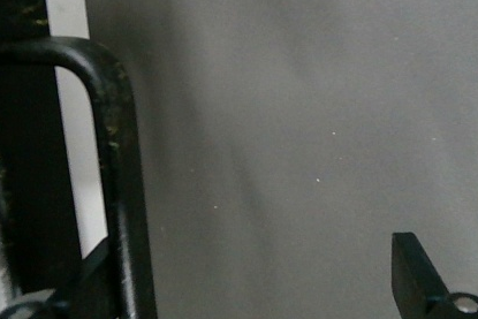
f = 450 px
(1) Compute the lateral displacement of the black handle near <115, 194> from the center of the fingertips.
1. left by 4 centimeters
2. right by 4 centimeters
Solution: 1
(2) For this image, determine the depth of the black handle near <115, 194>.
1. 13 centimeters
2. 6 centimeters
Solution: 1
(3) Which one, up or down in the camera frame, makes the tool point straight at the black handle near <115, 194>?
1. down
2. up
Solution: 2
